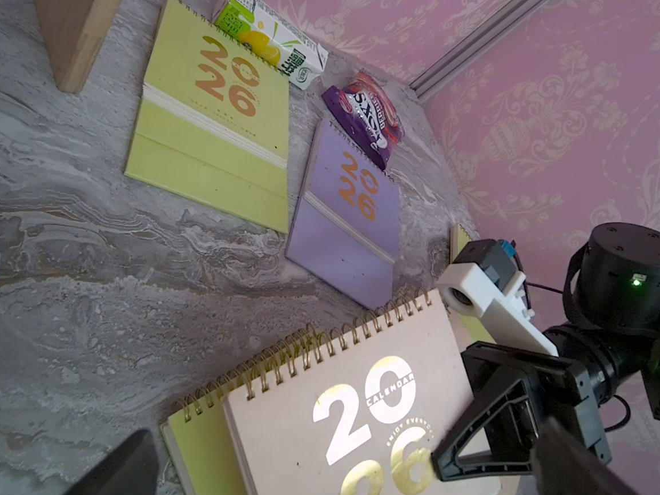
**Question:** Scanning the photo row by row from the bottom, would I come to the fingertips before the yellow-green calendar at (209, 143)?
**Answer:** Yes.

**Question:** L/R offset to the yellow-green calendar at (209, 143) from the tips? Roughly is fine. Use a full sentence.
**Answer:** To be in line with the yellow-green calendar at (209, 143), the fingertips should slide 5 in left.

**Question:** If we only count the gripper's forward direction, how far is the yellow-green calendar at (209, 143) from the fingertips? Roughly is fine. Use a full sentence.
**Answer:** Looking down the gripper's axis, the fingertips are behind the yellow-green calendar at (209, 143) by 11 in.

